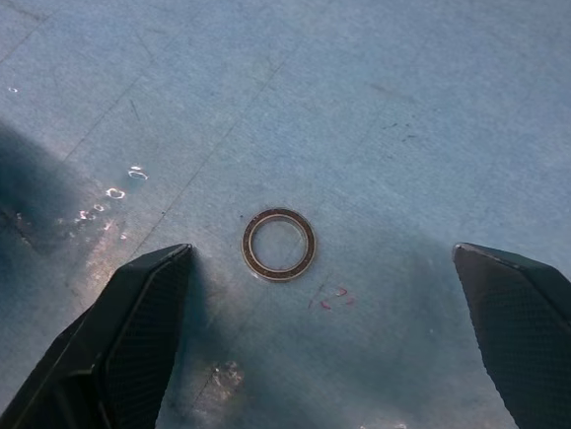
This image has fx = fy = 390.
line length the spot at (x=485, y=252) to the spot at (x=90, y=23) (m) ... 0.140
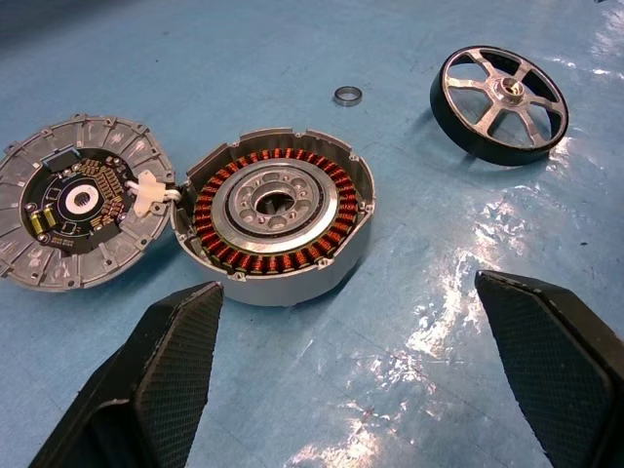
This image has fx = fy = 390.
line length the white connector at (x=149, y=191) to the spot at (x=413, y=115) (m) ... 0.176
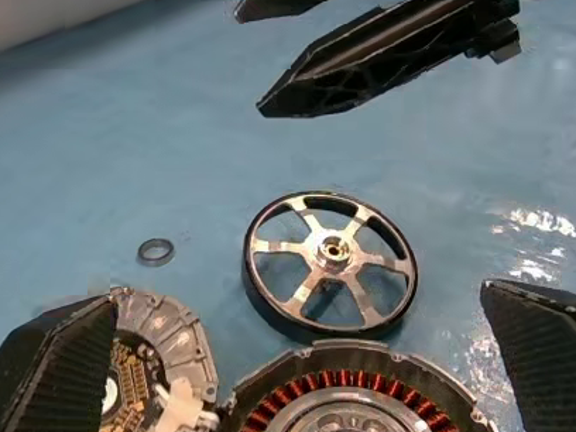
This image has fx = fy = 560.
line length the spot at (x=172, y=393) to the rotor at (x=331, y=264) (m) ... 0.106
